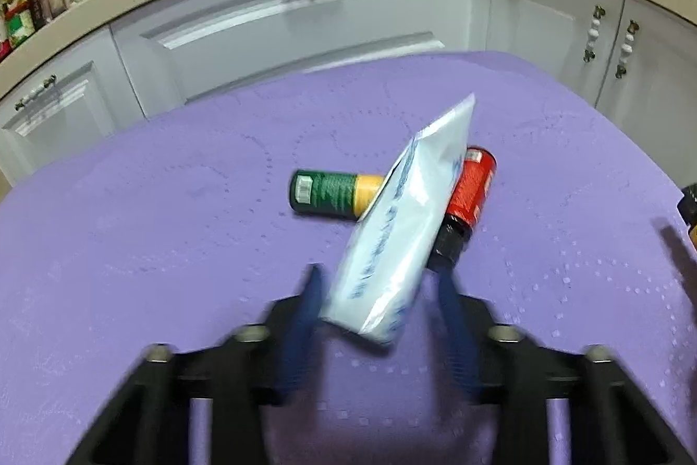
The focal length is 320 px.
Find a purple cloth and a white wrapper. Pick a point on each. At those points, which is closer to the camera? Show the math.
Purple cloth: pixel (164, 234), depth ≈ 17.2 cm
White wrapper: pixel (390, 246), depth ≈ 12.6 cm
Depths: 12.6 < 17.2
Closer: white wrapper
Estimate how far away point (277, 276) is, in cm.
15.3
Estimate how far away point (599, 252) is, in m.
0.150
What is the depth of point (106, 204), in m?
0.192
